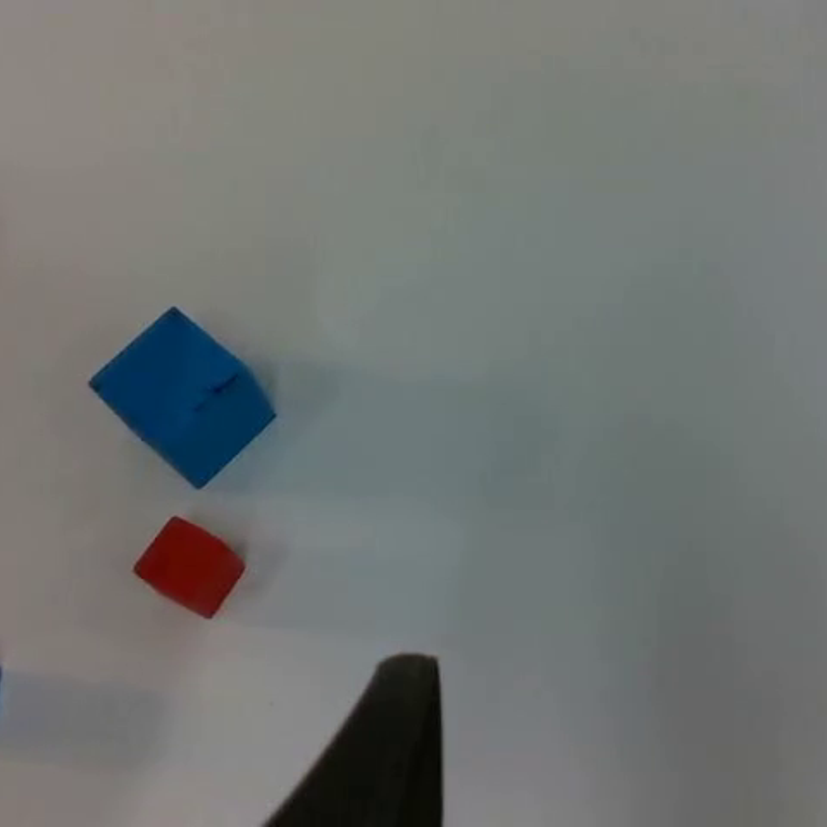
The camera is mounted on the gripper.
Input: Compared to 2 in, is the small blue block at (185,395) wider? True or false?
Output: true
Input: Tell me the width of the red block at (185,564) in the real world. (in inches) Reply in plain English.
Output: The true width of the red block at (185,564) is 1.5 in.
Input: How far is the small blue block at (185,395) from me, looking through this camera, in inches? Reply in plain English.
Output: The camera is separated from the small blue block at (185,395) by 17.3 in.
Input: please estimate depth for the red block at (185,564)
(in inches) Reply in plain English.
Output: From the lens, the red block at (185,564) is about 17.0 in away.
